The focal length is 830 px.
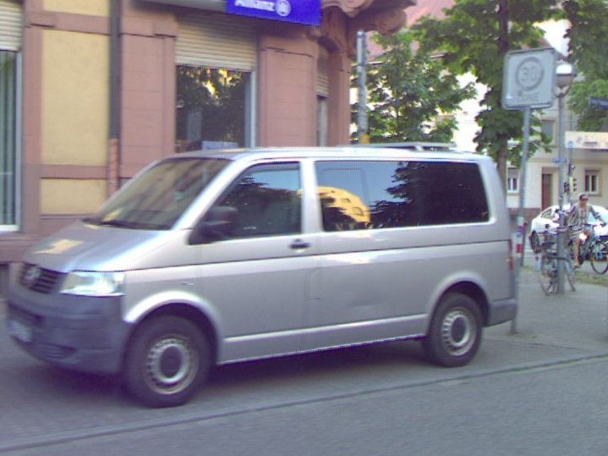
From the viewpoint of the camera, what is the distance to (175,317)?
20.2ft

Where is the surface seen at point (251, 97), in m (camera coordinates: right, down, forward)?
(-0.79, -1.82, 12.07)

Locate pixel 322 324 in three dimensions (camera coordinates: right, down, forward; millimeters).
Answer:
(138, 773, 7092)

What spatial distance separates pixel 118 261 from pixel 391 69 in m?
17.4

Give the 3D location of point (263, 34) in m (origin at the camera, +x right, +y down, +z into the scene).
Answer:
(-0.60, -2.69, 11.91)

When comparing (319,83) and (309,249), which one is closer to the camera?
(309,249)

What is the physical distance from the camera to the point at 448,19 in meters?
15.8

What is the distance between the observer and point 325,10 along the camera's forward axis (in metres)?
13.1

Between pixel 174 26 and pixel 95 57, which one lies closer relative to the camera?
pixel 95 57

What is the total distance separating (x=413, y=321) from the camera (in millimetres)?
7716

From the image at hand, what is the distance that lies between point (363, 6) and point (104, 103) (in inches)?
203

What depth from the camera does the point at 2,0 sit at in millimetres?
10008

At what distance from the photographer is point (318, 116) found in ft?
45.6

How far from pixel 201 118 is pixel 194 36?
17.1ft

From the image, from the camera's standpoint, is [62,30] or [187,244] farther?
[62,30]

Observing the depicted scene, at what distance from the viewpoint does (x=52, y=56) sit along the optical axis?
1023 centimetres

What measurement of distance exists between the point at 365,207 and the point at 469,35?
8.68m

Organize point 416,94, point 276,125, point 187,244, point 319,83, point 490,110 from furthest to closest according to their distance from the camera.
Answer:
1. point 416,94
2. point 490,110
3. point 319,83
4. point 276,125
5. point 187,244

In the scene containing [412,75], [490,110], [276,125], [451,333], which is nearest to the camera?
[451,333]

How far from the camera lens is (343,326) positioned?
24.1 feet

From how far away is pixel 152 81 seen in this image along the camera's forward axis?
10.9 metres

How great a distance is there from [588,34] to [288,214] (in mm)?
9544

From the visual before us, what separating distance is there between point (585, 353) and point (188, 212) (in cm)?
440
